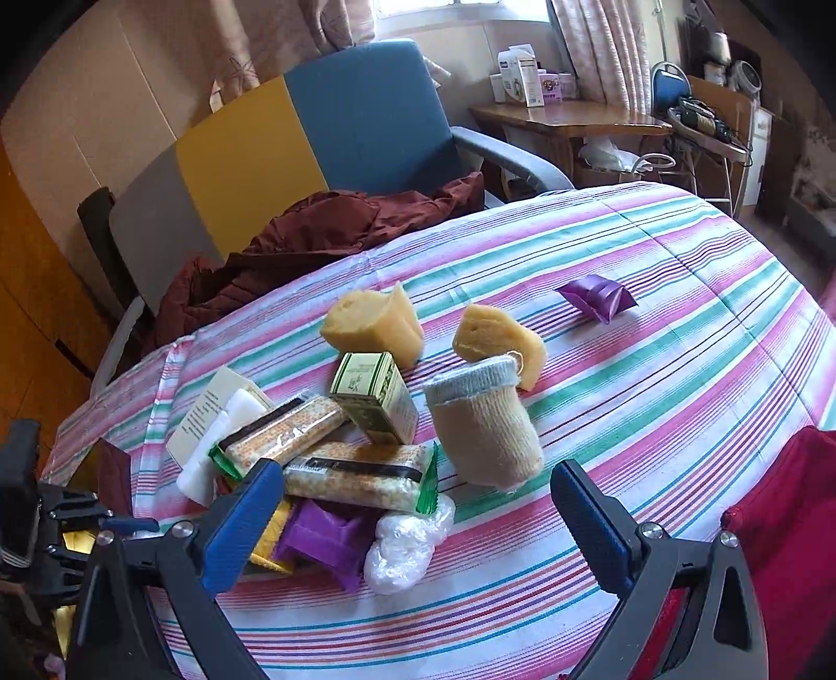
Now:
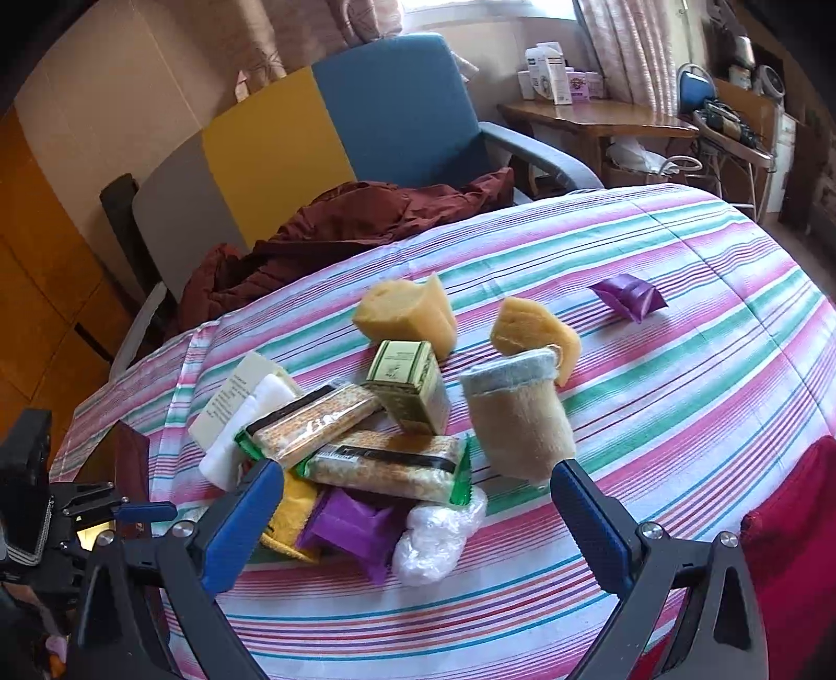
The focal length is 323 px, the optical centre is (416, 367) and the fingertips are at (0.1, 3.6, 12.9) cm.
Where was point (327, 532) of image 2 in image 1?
[300, 544]
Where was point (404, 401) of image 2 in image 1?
[368, 412]
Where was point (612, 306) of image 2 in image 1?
[579, 307]
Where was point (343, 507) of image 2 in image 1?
[315, 519]
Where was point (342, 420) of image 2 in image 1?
[311, 432]
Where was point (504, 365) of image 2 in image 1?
[464, 373]
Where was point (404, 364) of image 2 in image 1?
[365, 376]
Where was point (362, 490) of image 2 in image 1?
[332, 502]
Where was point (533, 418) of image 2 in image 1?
[495, 425]
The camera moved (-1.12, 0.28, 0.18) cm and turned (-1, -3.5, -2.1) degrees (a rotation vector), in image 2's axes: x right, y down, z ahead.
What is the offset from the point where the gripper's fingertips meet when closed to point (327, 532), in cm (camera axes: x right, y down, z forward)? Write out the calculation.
Same point in image 1: (300, 544)
Lens distortion: too large to triangulate
Depth ≈ 16.9 cm
Right of the camera ≈ -5.3 cm
Down from the camera ≈ 9.8 cm
From the fingertips = (right, down, depth) - fingertips = (-5.3, 9.8, 16.9) - (0.1, 3.6, 12.9) = (-5.4, 6.2, 4.0) cm
Between the fingers? no
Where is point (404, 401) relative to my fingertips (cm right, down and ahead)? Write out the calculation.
Same point in image 1: (368, 412)
Lens distortion: too large to triangulate
Depth ≈ 18.9 cm
Right of the camera = (x - centre x) × depth / focal length = (404 - 416) × 18.9 / 323 = -0.7 cm
Down from the camera = (y - centre y) × depth / focal length = (401 - 367) × 18.9 / 323 = 2.0 cm
From the fingertips = (right, down, depth) - fingertips = (-0.7, 2.0, 18.9) - (0.1, 3.6, 12.9) = (-0.8, -1.6, 6.0) cm
Between the fingers? no
